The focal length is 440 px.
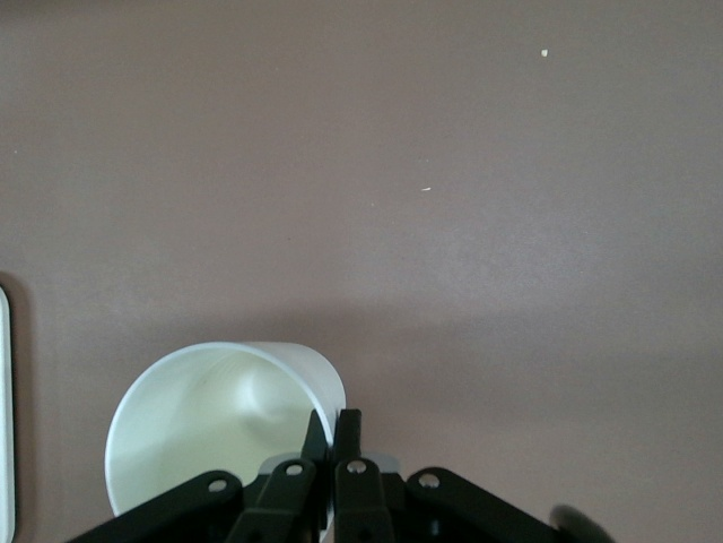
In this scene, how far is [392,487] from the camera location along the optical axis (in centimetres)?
11.6

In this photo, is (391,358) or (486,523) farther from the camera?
(391,358)

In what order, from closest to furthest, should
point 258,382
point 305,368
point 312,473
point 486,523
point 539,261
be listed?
1. point 486,523
2. point 312,473
3. point 305,368
4. point 258,382
5. point 539,261

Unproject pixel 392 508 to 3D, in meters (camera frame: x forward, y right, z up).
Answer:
(0.106, 0.007, -0.058)

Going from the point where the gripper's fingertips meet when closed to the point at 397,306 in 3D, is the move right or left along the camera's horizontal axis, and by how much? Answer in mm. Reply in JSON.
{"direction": "right", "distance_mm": 34}

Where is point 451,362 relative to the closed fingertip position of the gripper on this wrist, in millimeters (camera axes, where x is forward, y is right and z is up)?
(136, 70, -1)

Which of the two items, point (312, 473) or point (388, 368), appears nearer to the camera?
point (312, 473)

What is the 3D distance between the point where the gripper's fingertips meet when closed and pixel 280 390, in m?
0.05

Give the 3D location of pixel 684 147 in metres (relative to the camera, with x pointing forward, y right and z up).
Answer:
(0.292, 0.216, 0.085)

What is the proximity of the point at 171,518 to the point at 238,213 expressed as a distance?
247 millimetres

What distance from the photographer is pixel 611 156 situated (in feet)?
0.97

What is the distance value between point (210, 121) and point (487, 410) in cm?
28.6

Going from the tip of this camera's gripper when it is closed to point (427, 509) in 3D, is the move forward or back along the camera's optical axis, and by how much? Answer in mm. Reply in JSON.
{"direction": "back", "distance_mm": 61}

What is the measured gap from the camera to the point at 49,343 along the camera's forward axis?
1.073 feet

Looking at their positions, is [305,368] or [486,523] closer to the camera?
[486,523]

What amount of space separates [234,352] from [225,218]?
143 mm

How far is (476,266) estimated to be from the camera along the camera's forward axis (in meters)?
0.30

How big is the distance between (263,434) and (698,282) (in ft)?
0.95

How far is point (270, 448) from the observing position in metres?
0.21

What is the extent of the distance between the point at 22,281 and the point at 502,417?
36.9cm

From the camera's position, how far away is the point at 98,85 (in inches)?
13.08

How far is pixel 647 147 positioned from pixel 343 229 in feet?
0.70

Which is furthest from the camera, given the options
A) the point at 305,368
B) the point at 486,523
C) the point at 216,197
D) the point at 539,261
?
the point at 216,197

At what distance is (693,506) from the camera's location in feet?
0.92

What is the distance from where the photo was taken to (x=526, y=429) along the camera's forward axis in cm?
29.3

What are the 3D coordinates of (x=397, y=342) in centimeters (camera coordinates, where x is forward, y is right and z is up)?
(30.3, 2.3, -4.8)

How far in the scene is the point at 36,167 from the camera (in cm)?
33.4
